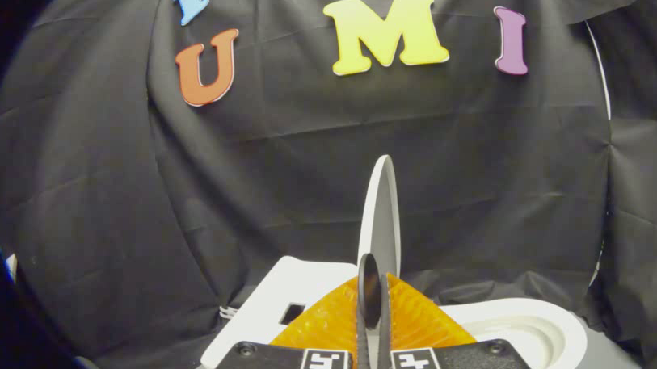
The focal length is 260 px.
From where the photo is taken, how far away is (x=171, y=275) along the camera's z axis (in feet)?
3.175

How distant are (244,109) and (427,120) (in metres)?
0.686

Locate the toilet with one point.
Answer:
(538, 333)

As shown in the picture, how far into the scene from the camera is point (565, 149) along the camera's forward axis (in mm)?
699

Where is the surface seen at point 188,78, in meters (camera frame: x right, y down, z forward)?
(-0.622, -0.494, 0.901)

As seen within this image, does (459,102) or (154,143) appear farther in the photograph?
(154,143)

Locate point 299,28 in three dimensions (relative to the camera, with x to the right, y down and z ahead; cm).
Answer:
(-13.7, -64.5, 78.7)

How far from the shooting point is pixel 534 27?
0.558m

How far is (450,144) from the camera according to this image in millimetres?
846

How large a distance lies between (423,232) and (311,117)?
675 millimetres

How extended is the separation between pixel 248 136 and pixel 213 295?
92.6 cm

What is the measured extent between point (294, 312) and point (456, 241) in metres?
0.840

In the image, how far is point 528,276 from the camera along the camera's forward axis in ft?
2.924

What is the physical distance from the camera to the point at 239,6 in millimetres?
780

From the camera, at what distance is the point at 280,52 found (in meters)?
0.833

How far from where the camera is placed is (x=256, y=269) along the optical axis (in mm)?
1228

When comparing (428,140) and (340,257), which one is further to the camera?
(340,257)

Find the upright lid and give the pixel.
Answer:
[381, 213]
